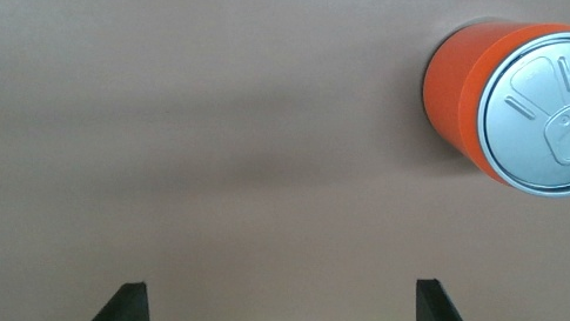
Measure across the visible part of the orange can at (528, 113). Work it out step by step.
Actual span ≈ 16.1 cm
Opposite edges: (499, 180), (568, 25)
Apparent span = √((568 - 499)² + (180 - 25)²) = 170 px
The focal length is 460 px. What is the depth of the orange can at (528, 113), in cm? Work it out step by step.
Distance from the camera = focal length · actual span / apparent span = 460 · 16.1 / 170 = 43.6 cm
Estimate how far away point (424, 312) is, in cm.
13.6
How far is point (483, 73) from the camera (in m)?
0.45
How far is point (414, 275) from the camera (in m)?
0.70
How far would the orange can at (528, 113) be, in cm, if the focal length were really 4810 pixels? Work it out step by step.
Distance from the camera = focal length · actual span / apparent span = 4810 · 16.1 / 170 = 455.5 cm
